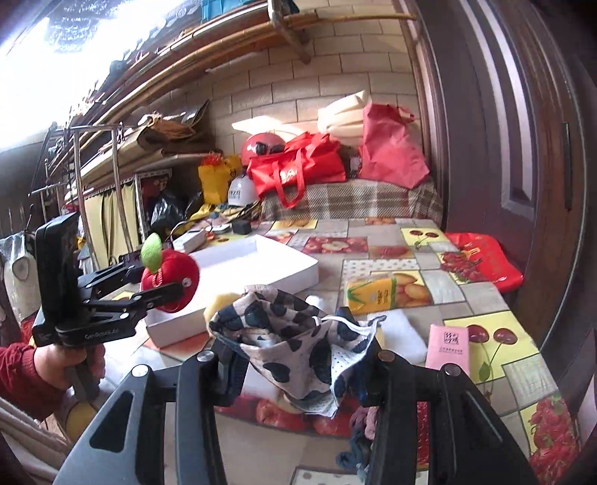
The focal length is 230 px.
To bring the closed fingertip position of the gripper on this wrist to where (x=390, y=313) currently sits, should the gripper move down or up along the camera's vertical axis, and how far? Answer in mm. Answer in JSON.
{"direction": "down", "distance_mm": 43}

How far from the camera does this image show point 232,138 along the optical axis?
49.37 inches

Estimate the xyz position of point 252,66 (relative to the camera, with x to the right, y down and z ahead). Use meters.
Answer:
(-0.267, -1.136, 1.041)

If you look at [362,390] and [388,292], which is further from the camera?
[388,292]

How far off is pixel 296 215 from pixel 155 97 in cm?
150.1

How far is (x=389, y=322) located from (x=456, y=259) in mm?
290

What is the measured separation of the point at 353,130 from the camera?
83.8cm

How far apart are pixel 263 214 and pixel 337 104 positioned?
1.920 feet

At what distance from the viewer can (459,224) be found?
0.72 m

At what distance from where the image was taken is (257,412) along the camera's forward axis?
18.4 centimetres

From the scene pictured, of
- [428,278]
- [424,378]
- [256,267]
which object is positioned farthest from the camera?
[256,267]

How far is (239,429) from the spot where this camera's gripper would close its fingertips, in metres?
0.14

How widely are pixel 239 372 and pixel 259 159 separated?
0.99 meters

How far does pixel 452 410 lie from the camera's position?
1.71 inches

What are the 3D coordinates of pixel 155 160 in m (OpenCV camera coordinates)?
(-0.675, -0.445, 0.892)

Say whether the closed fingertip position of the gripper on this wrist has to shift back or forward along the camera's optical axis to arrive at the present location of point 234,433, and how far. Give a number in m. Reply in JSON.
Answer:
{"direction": "forward", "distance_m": 0.030}

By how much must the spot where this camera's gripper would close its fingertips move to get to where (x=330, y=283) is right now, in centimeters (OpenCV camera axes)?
(6.2, 1.9, 28.3)

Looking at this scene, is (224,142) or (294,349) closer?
(294,349)

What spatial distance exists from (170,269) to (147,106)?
6.543 ft

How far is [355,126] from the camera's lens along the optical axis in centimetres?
82.0

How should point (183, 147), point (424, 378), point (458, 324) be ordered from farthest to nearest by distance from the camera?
point (183, 147) → point (458, 324) → point (424, 378)

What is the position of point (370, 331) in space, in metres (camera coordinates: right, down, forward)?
(0.031, 0.032, 0.088)

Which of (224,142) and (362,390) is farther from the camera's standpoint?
(224,142)

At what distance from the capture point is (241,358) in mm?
85

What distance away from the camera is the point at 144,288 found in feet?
0.65

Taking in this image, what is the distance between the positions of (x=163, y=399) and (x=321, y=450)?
15.4cm

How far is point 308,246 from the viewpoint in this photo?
23.61 inches
